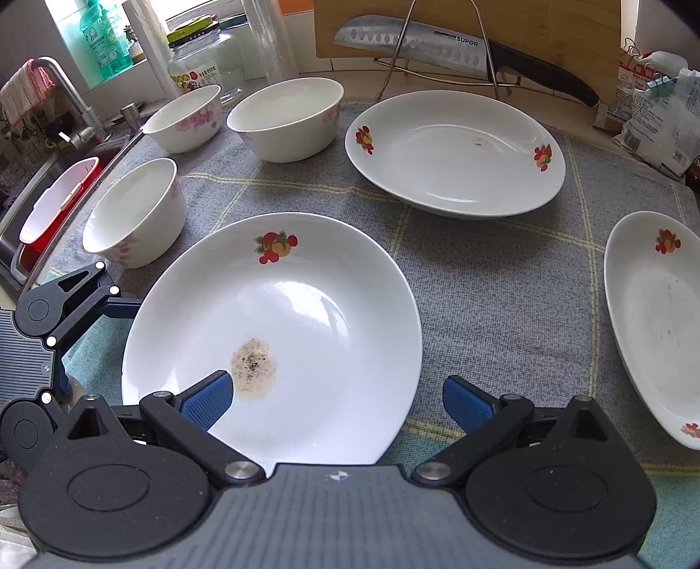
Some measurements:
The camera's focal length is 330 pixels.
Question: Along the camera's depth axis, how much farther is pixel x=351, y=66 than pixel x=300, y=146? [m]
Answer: about 0.134 m

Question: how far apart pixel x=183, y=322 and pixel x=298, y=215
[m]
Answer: about 0.107 m

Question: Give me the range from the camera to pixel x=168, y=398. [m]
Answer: about 0.093 m

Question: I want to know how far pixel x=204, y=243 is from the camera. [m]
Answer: about 0.211 m

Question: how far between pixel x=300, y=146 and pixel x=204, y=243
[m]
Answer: about 0.120 m

